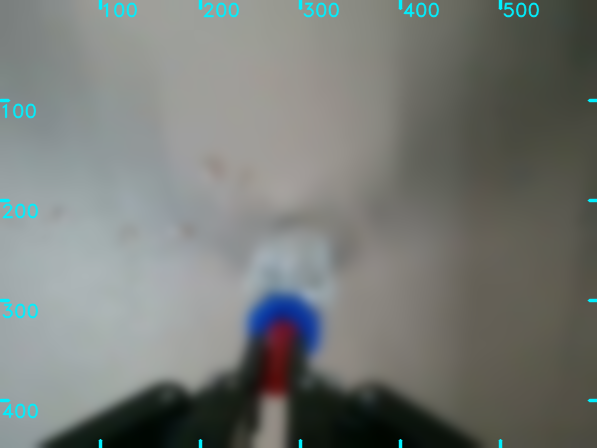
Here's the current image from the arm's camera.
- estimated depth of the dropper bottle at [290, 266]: 21.1 centimeters
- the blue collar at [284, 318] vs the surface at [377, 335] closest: the blue collar at [284, 318]
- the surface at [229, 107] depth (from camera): 25.0 centimeters
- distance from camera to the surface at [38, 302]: 29.8 centimeters
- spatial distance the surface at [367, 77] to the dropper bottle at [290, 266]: 13.6 centimeters
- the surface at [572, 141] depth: 24.5 centimeters
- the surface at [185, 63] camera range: 24.4 centimeters
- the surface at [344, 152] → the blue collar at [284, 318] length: 13.1 centimeters
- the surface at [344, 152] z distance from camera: 25.4 centimeters
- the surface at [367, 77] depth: 24.0 centimeters
